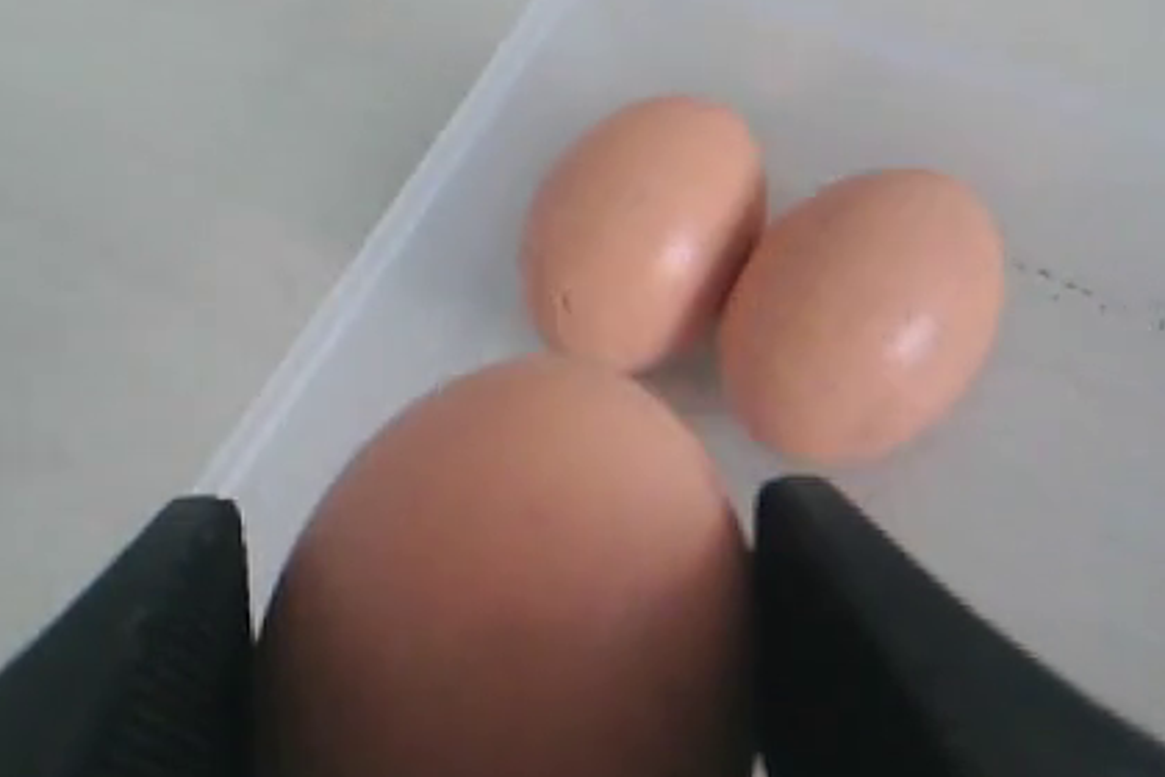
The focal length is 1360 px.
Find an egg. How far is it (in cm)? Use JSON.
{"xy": [503, 650], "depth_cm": 9.7}
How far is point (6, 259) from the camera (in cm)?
33.9
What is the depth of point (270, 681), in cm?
11.0
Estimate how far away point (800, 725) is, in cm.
10.4
